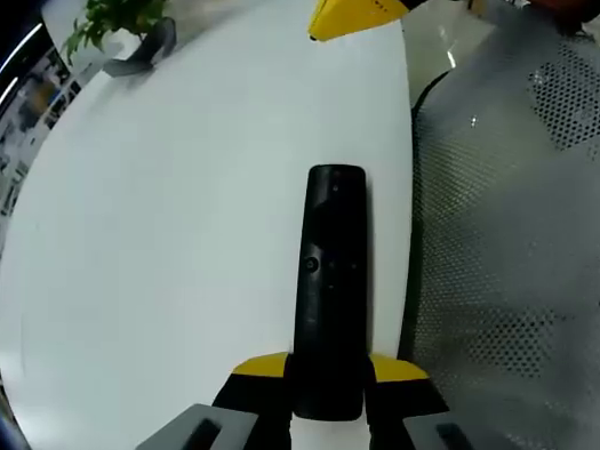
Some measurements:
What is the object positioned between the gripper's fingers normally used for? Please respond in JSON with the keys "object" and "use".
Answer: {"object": "remote control", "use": "operating a television or similar device from a distance"}
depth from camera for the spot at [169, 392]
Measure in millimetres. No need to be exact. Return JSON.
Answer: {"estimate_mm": 119}
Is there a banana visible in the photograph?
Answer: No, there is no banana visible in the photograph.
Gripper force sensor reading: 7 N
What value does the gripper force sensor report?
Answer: The gripper force sensor reports 7 N.
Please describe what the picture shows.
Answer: The picture shows a black remote control between yellow-tipped gripper fingers over a white table, with a green plant in the background and a grey mesh surface to the right.
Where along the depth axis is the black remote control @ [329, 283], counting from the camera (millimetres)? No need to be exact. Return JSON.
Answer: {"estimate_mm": 113}
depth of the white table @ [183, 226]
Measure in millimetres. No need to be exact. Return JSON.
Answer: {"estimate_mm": 167}
